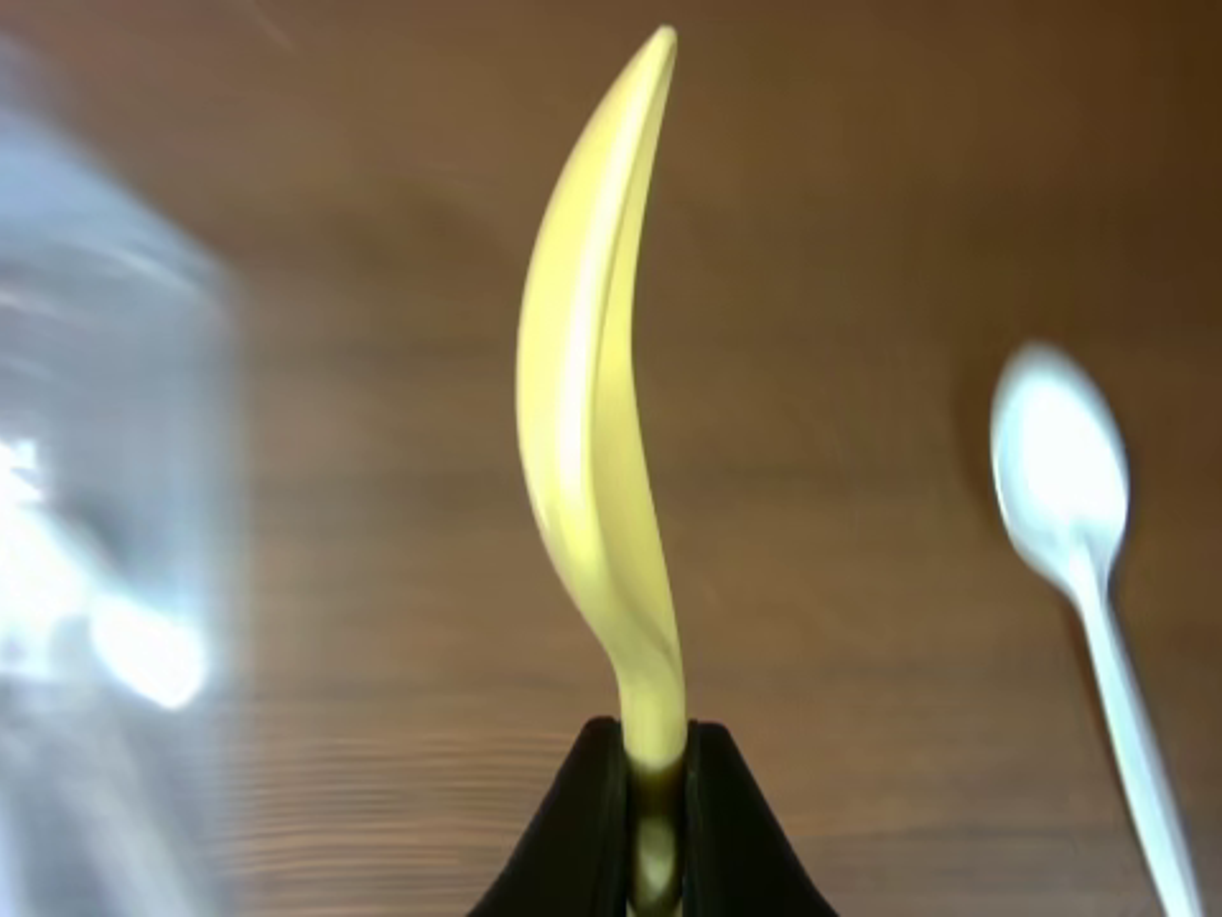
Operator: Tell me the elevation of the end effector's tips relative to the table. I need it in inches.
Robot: 6.2 in
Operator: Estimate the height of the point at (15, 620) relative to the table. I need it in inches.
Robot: 0.0 in
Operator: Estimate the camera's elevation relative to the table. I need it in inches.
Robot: 10.1 in
